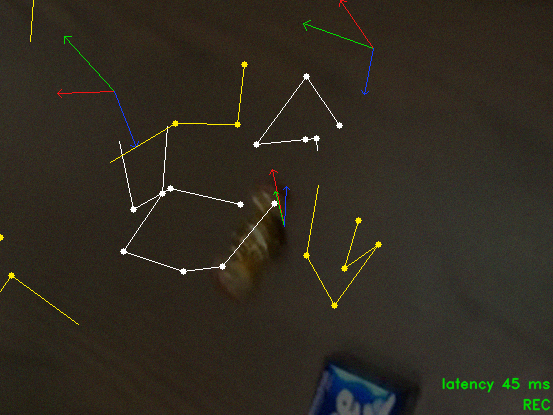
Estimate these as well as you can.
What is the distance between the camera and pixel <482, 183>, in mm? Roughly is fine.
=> Around 254 millimeters
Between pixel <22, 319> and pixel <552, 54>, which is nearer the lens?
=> Pixel <552, 54>
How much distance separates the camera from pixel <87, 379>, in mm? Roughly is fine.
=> Around 348 millimeters
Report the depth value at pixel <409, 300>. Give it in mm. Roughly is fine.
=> Around 264 millimeters
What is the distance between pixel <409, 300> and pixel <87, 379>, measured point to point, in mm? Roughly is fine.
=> Around 184 millimeters
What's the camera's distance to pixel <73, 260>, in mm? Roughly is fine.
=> Around 363 millimeters
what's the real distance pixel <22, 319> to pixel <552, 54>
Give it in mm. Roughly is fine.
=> Around 312 millimeters
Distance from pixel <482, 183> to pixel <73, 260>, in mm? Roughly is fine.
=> Around 226 millimeters
